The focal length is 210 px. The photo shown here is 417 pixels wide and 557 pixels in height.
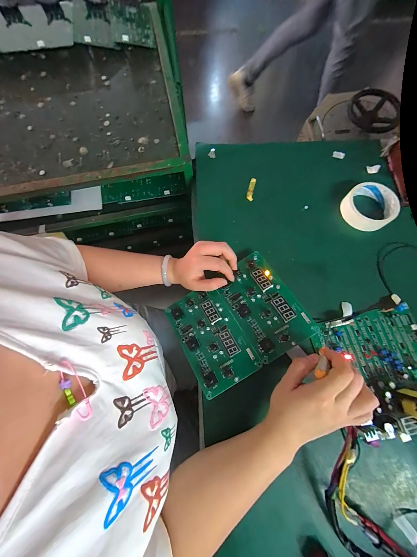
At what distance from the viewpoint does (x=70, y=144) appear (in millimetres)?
450

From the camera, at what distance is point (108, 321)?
0.256m

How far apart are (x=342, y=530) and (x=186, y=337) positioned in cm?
33.2

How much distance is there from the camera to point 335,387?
236 mm

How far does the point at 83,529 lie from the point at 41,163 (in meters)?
0.566

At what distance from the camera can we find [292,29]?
3.670ft

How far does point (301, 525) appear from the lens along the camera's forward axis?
0.967 feet

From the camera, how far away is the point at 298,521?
297 mm

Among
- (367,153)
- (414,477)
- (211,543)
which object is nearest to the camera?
(211,543)

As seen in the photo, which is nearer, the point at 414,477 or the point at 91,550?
the point at 91,550

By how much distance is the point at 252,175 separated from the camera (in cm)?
44.1

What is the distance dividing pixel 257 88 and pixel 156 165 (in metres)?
1.482

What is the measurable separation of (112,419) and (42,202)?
0.526 metres

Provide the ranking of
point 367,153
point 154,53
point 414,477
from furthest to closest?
1. point 154,53
2. point 367,153
3. point 414,477

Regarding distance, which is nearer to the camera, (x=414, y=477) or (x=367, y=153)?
(x=414, y=477)

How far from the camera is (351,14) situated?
0.909 meters

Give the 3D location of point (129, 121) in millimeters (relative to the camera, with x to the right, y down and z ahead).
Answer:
(-178, -352, 470)

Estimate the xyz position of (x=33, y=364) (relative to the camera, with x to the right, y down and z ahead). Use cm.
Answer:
(-15.0, 7.3, 17.9)

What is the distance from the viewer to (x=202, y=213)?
1.397 feet

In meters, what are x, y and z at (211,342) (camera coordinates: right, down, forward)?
(0.004, 0.106, 0.347)

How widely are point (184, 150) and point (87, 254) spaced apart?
28.7 cm

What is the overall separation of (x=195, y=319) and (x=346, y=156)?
0.471 meters
